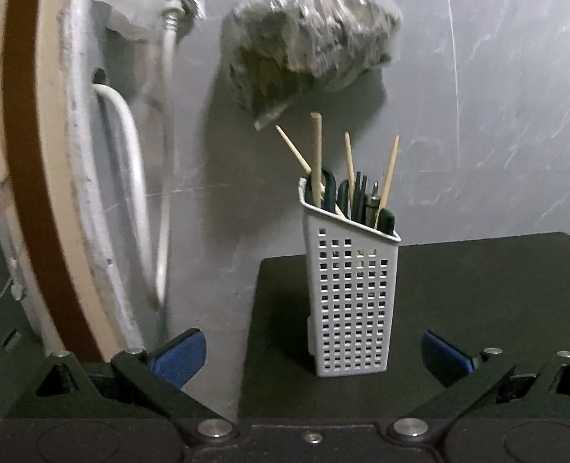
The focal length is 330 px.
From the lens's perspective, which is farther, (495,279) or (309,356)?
(495,279)

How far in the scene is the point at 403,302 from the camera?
0.419 metres

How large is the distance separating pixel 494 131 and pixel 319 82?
1.225 ft

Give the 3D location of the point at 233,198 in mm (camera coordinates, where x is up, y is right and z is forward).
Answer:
(56, -87, 561)

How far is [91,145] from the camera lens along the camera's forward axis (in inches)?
18.10

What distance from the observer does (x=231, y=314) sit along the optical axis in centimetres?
63.0

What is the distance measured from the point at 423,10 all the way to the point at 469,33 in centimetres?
9.7

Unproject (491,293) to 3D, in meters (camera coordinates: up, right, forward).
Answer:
(-0.085, 0.294, 0.413)

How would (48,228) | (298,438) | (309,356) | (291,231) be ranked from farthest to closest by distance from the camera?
(291,231) > (48,228) > (309,356) > (298,438)

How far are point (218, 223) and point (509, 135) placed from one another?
0.568 metres

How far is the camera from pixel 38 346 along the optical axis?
69.4cm

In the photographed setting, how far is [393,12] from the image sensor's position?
0.370 m

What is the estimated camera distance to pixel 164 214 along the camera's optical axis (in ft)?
1.755

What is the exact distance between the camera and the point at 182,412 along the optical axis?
66 mm

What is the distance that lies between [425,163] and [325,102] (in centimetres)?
20.2

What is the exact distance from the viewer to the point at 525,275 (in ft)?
1.449
